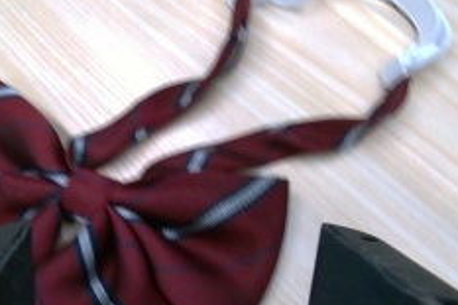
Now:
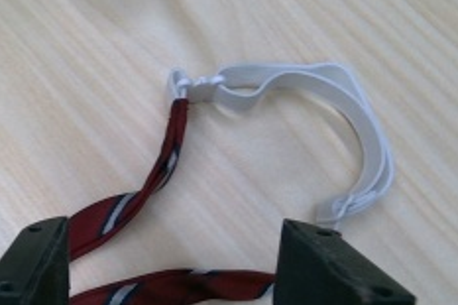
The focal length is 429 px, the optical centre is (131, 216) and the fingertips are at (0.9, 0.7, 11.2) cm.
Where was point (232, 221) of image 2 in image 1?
[300, 93]
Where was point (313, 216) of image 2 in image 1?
[378, 79]
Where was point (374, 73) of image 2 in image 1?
out of view
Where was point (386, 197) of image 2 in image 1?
[444, 63]
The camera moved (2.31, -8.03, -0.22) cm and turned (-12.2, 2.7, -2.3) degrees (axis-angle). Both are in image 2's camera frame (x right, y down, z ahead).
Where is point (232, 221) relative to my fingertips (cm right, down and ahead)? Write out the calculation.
Same point in image 1: (300, 93)
Lens distortion: small
Without the rotation = (300, 93) rotated by (12.2, -2.7, 2.3) degrees = (298, -3)
Parallax in y = -3 − 221 = -224 px
Pixels from centre = -3 − 216 = -219 px
Depth = (focal length × move down − pixels from centre × move ahead) ÷ parallax = (429 × (-8.03) − (-219) × (-0.22)) ÷ (-224) = (-3444.87 − 48.18) ÷ (-224) = -3493.05 ÷ (-224) = 15.6 cm
Right of the camera = (x − centre x) × depth ÷ focal length = (232 − 131) × 15.6 ÷ 429 = 3.7 cm
Down from the camera = (y − centre y) × depth ÷ focal length = (221 − 216) × 15.6 ÷ 429 = 0.2 cm
From the fingertips = (right, down, depth) − fingertips = (3.7, 0.2, 15.6) − (0.9, 0.7, 11.2) = (2.8, -0.5, 4.4) cm
Between the fingers? no
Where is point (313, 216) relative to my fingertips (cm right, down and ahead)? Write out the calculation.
Same point in image 1: (378, 79)
Lens distortion: small
Without the rotation = (378, 79) rotated by (12.2, -2.7, 2.3) degrees = (381, -14)
Parallax in y = -14 − 216 = -230 px
Pixels from centre = -14 − 216 = -230 px
Depth = (focal length × move down − pixels from centre × move ahead) ÷ parallax = (429 × (-8.03) − (-230) × (-0.22)) ÷ (-230) = (-3444.87 − 50.6) ÷ (-230) = -3495.47 ÷ (-230) = 15.2 cm
Right of the camera = (x − centre x) × depth ÷ focal length = (313 − 131) × 15.2 ÷ 429 = 6.4 cm
Down from the camera = (y − centre y) × depth ÷ focal length = (216 − 216) × 15.2 ÷ 429 = 0.0 cm
From the fingertips = (right, down, depth) − fingertips = (6.4, 0.0, 15.2) − (0.9, 0.7, 11.2) = (5.5, -0.7, 4.0) cm
Between the fingers? no
